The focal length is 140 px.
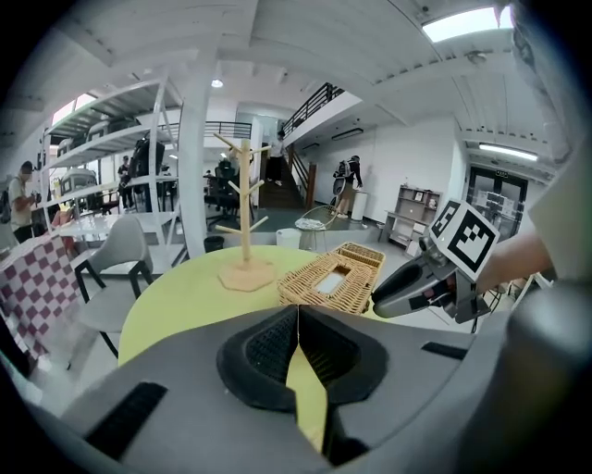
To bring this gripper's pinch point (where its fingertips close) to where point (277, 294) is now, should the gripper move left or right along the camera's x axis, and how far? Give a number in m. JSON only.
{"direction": "left", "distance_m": 0.054}

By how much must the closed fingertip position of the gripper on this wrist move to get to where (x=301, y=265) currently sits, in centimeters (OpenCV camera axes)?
(0.5, 4.5, 35.4)

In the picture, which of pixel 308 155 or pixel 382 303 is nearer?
pixel 382 303

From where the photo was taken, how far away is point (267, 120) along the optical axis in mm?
5906

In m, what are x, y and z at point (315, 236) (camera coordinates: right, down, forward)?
(0.283, 0.007, 2.102)

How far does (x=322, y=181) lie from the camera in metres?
5.278

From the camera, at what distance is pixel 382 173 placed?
2916 millimetres

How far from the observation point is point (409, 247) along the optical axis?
217.0cm

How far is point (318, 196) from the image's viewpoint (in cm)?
561.7

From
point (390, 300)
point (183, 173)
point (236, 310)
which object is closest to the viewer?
point (390, 300)

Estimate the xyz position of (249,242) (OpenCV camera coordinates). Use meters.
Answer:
(-0.123, 0.016, 0.348)

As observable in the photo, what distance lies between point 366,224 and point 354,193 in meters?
0.976

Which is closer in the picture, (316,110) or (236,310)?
(236,310)

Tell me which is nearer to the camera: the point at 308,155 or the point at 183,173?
the point at 183,173

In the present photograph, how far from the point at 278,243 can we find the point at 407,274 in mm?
1573

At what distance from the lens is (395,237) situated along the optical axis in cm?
269.1

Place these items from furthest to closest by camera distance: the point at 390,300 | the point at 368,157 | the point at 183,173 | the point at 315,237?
the point at 368,157
the point at 315,237
the point at 183,173
the point at 390,300

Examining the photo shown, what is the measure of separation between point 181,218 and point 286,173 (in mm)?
4040

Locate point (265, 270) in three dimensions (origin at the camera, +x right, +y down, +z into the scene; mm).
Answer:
(-90, 100, 388)

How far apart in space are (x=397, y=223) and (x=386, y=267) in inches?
55.58

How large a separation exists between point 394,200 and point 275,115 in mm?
7008

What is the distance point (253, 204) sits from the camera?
11.278 ft

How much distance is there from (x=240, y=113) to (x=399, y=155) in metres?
7.354

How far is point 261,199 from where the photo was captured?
352.8 cm

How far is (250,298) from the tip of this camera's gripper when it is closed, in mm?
237

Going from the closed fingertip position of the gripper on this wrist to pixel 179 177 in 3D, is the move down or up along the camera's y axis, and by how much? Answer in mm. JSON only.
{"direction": "up", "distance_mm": 667}

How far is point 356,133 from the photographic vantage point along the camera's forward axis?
2956mm
